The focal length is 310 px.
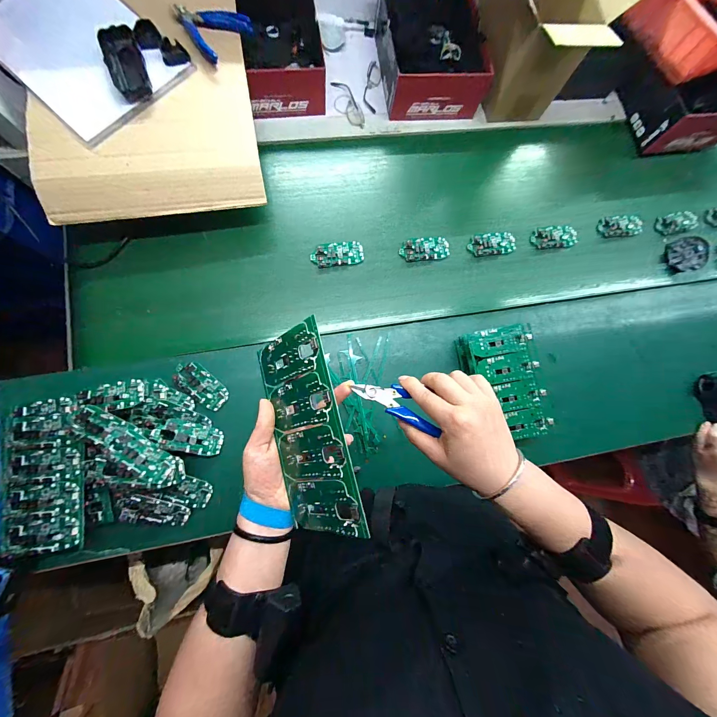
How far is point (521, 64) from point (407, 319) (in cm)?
48.2

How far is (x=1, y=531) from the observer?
16.82 inches

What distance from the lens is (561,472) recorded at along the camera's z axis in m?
1.25

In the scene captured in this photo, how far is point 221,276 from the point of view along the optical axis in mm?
581

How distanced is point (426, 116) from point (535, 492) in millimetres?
711

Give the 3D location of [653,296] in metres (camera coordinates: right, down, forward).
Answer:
(0.604, -0.127, 0.624)

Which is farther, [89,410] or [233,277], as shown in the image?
[233,277]

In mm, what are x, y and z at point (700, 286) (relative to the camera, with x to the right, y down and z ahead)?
(694, -147, 620)

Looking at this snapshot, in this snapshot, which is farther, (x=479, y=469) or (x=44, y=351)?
(x=44, y=351)

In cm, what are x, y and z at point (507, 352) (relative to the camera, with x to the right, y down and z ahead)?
(25.5, -1.0, 52.3)

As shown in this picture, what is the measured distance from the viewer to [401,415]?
31.5cm

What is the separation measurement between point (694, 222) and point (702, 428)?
0.44m

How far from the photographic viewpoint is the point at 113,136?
48.1cm

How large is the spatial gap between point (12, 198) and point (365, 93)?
0.73 metres

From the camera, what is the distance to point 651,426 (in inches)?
28.34

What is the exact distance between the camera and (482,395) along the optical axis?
299mm

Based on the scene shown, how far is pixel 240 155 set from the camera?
1.682ft

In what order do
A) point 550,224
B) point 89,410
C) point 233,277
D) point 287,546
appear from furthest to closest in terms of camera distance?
point 550,224 → point 233,277 → point 89,410 → point 287,546

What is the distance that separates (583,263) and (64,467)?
97.5cm

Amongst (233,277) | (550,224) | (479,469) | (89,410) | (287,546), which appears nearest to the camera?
(479,469)

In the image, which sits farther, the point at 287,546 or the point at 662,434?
the point at 662,434

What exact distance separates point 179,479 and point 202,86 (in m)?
0.64

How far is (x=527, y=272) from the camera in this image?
0.62 m
